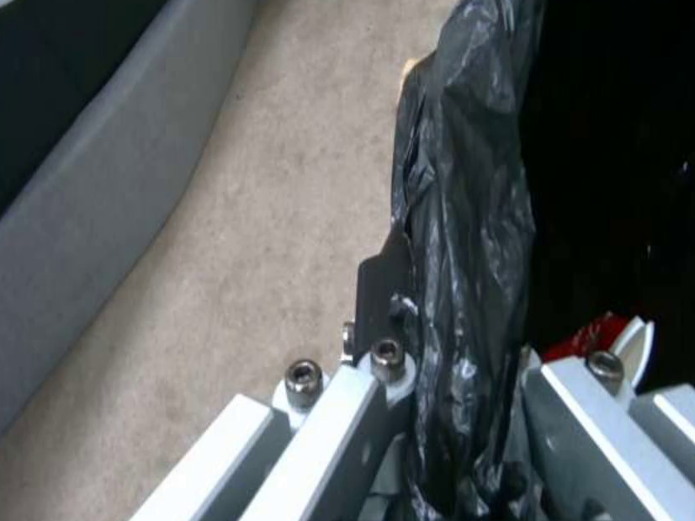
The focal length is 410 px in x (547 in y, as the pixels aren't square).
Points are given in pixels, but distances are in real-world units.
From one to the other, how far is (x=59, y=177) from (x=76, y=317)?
16.0cm

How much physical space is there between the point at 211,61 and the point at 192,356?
0.472 meters

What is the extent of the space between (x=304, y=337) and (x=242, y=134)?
1.295ft

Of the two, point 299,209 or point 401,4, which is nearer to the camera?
point 299,209

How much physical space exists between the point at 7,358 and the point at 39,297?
0.068m

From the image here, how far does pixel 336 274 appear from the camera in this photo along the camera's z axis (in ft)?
1.823

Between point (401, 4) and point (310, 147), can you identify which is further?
point (401, 4)

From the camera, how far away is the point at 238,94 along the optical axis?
0.865 meters

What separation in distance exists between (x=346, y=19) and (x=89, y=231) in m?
0.604

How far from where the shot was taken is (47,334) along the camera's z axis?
0.588 m

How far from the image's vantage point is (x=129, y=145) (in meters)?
0.633

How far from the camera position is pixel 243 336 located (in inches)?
21.49

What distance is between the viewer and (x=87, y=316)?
0.632 meters

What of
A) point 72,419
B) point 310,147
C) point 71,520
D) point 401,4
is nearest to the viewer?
point 71,520

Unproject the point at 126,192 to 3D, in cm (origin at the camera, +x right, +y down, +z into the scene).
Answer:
(-33.7, -7.8, 64.0)

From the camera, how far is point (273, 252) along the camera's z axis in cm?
60.9

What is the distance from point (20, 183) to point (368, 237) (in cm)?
44.1

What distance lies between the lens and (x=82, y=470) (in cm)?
50.7

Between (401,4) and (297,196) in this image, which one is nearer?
(297,196)

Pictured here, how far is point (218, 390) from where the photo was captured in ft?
1.678

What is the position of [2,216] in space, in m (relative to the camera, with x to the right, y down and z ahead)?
(-0.418, -0.040, 0.512)

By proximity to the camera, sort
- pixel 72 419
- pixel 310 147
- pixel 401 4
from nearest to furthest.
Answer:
pixel 72 419 < pixel 310 147 < pixel 401 4

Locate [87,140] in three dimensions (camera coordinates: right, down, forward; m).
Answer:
(-0.357, -0.124, 0.577)
